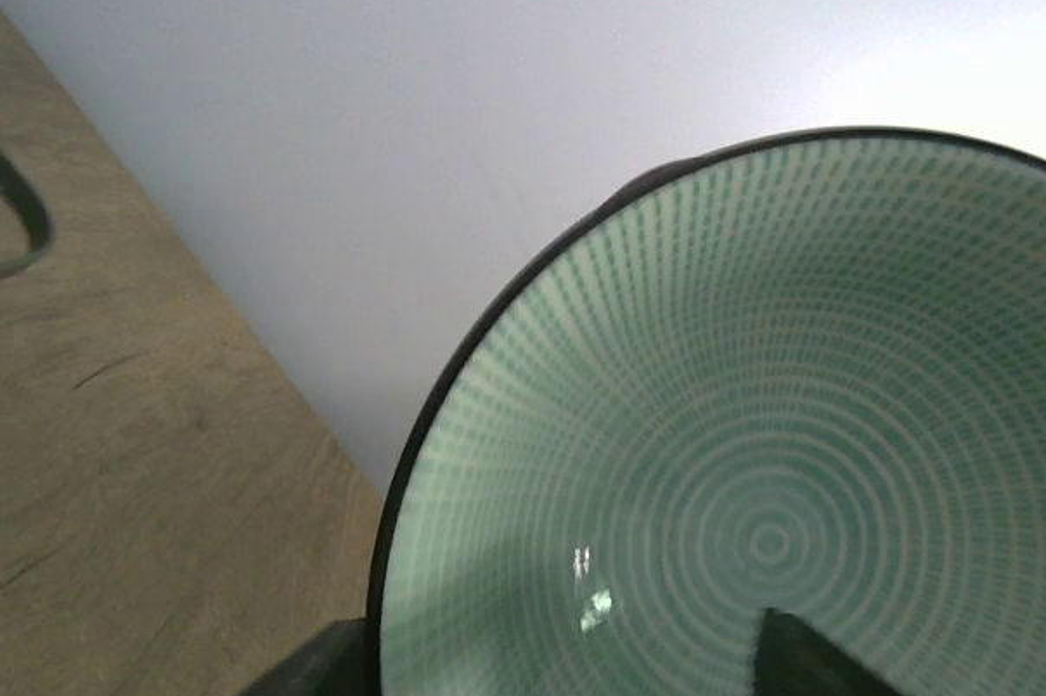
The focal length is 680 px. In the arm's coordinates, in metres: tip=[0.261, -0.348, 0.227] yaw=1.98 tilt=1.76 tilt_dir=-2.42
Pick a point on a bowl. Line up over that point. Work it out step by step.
Bowl: at (799, 381)
Going straight down, the gripper lands at: (565, 656)
Gap right in the picture ≈ -0.012 m, after correcting for the viewing angle (in raw pixels, the point is right of the landing spot)
Gap up in the picture ≈ 0.022 m
Picture right, in the arm's axes = (cos(yaw), sin(yaw)) = (cos(1.98), sin(1.98)) = (-0.398, 0.917)
Picture up, in the arm's axes = (-sin(yaw), cos(yaw)) = (-0.917, -0.398)
Move = gap right × picture right + gap up × picture up = -0.012 × (-0.398, 0.917) + 0.022 × (-0.917, -0.398) = (-0.015, -0.020) m
Target = tip + move = (0.261, -0.348) + (-0.015, -0.020) = (0.246, -0.368) m
Distance to move = √((-0.015)² + (-0.020)²) = 0.025 m
Already lined up (within 0.02 m)? 0.025 ≥ 0.02, so no
